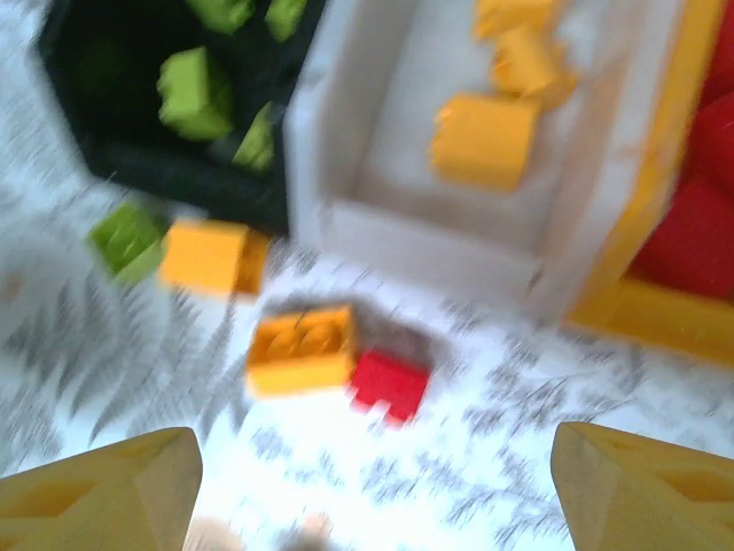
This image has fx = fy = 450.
what move in the camera's directions, left/right, up/down and forward/back, gets the studs-up lime green plastic brick at <195, 88> to where the orange-yellow plastic block at <302, 352> is? In mm, please.
right 57 / down 129 / back 20

Is the studs-up lime green plastic brick at <195, 88> too wide for the fingers, given they open to 90 mm? True or false?
False

